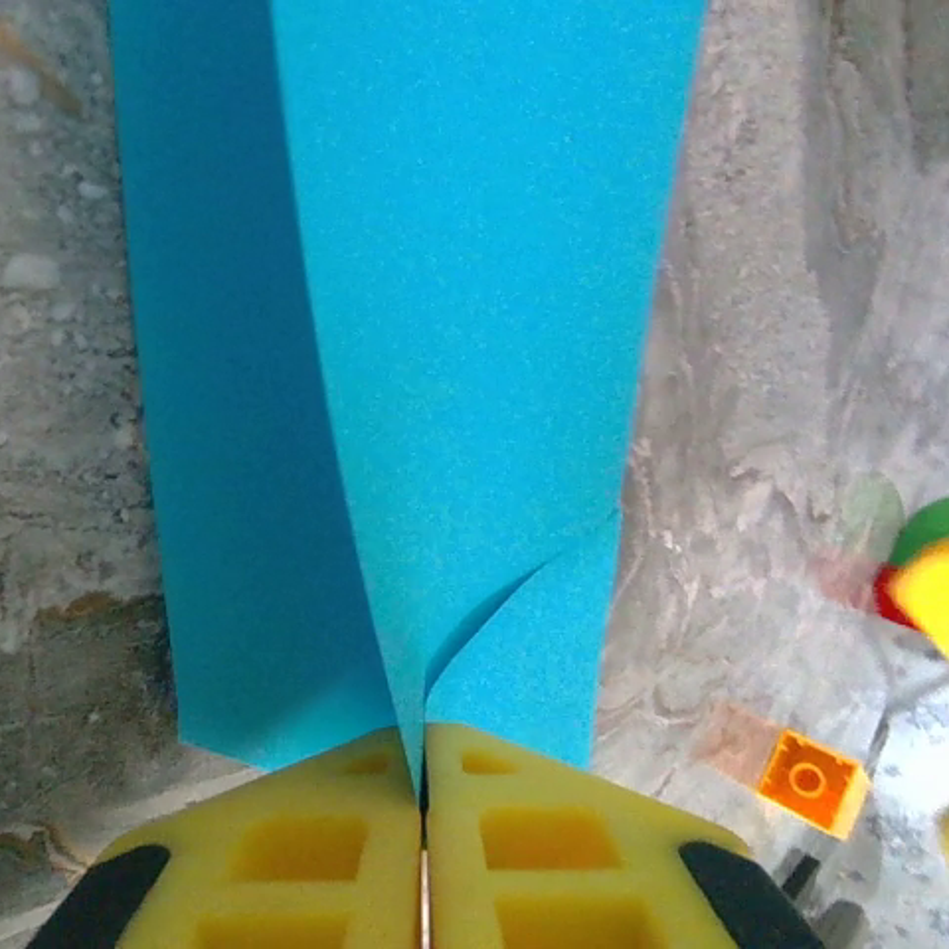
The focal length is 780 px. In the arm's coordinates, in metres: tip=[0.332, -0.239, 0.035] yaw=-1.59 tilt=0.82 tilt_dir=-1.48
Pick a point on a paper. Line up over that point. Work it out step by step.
Paper: pixel (396, 206)
Going straight down, the gripper lands at: (343, 717)
Offset right in the image: about 0.013 m
Offset up in the image: about 0.063 m
Image right, in the arm's axes = (cos(yaw), sin(yaw)) = (cos(-1.59), sin(-1.59)) = (-0.019, -1.000)
Image up, in the arm's axes = (-sin(yaw), cos(yaw)) = (1.000, -0.019)
Move = offset right * image right + offset up * image up = 0.013 * (-0.019, -1.000) + 0.063 * (1.000, -0.019) = (0.063, -0.014) m
Goal = tip + move = (0.332, -0.239) + (0.063, -0.014) = (0.395, -0.253) m
Distance to move = sqrt(0.063^2 + (-0.014)^2) = 0.065 m
Lined up before moving (within 0.02 m)? 0.065 >= 0.02, so no
